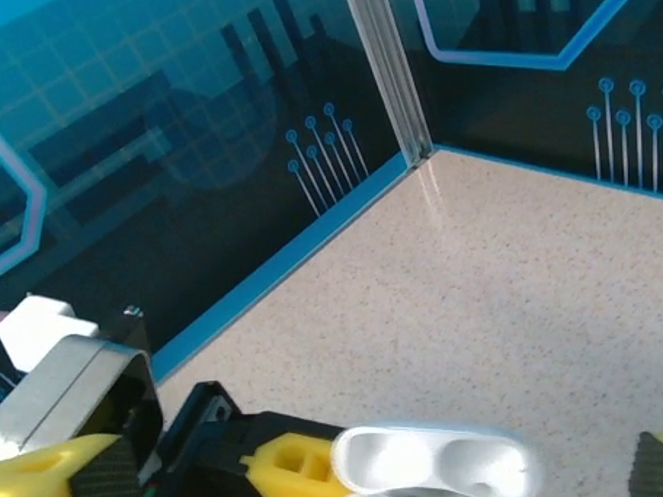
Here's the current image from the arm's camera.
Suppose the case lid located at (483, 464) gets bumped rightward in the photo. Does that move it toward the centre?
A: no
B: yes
A: no
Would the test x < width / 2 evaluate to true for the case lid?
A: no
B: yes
A: no
